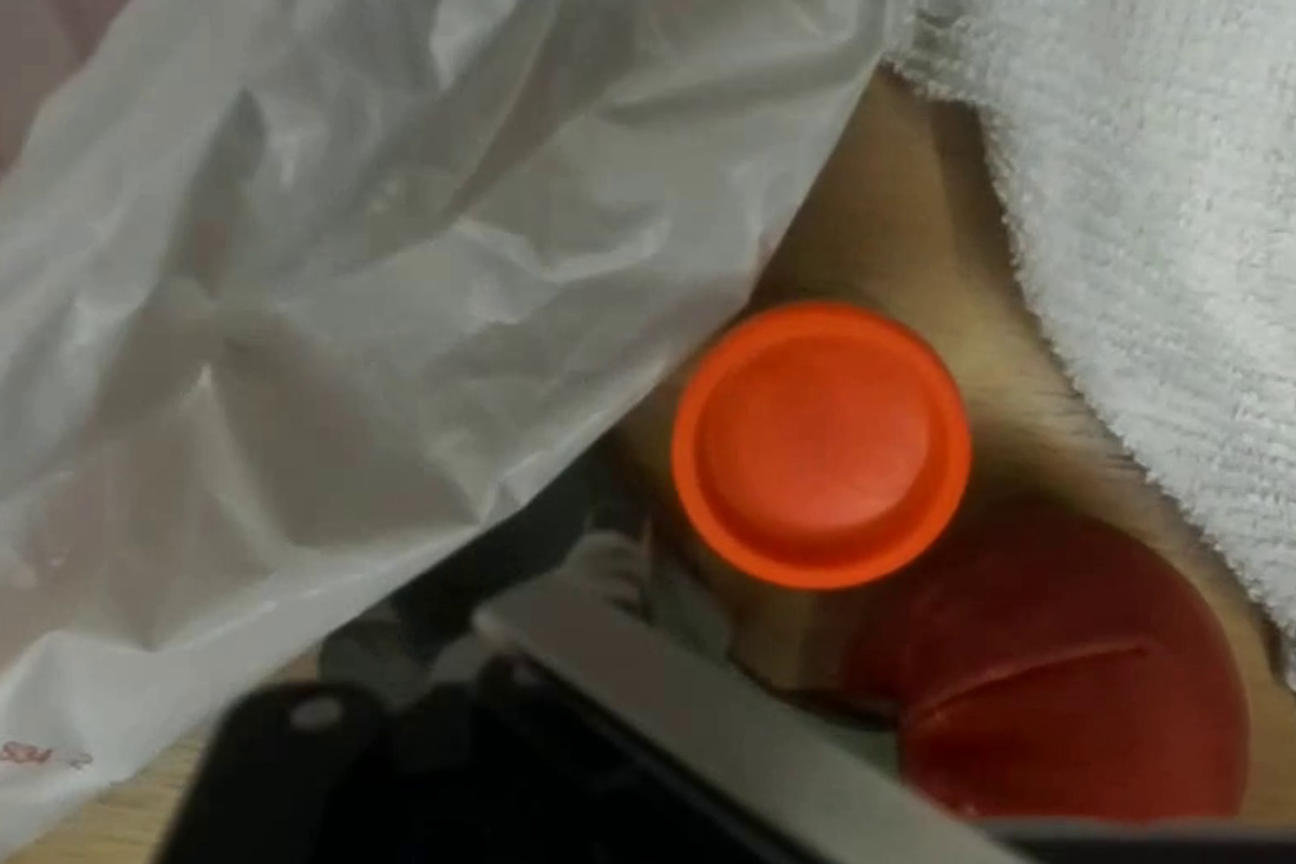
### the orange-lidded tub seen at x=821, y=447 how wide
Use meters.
0.049 m

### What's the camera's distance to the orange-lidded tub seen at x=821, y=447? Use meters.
0.206 m

